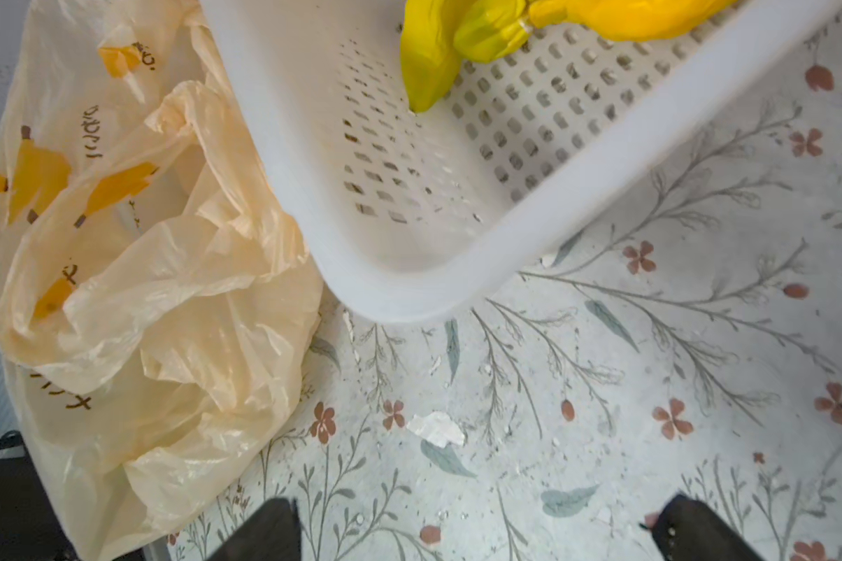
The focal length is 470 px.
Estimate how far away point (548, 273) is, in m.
0.221
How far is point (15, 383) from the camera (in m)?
0.248
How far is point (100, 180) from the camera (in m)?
0.234
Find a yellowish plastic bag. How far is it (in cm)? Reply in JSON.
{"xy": [143, 292], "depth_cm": 20.3}
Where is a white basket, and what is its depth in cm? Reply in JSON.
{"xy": [497, 140], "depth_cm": 24.7}
